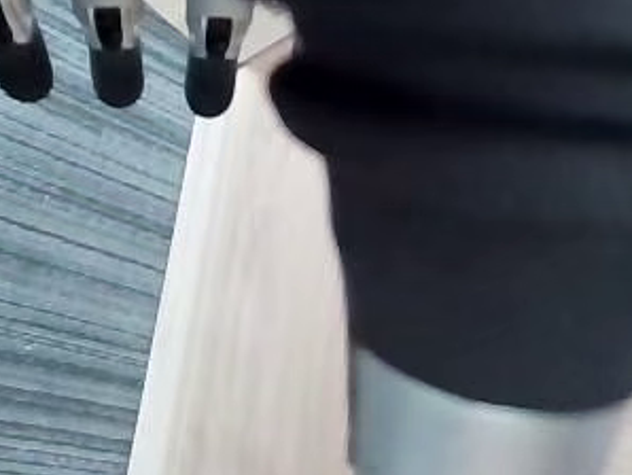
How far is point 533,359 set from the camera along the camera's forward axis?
0.169 feet

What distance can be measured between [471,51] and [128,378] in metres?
0.48

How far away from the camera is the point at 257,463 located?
1.549 ft

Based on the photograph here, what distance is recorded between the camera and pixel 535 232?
0.05m

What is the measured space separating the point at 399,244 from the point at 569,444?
21mm

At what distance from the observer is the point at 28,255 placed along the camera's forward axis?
0.44 metres

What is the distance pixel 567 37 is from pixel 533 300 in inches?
0.72

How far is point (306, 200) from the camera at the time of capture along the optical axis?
0.54m

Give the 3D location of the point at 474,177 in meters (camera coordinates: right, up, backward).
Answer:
(0.011, 0.004, -0.047)

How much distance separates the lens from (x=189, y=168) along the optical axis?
541 millimetres

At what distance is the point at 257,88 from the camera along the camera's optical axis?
524 millimetres

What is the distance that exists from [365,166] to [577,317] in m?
0.02

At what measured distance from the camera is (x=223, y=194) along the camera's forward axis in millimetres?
499

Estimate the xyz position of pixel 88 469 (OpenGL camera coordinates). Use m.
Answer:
(-0.165, -0.168, -0.447)

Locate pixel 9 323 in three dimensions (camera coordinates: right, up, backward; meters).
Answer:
(-0.214, -0.060, -0.420)

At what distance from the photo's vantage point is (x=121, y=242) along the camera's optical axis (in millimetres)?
491

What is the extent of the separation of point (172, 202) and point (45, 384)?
181mm
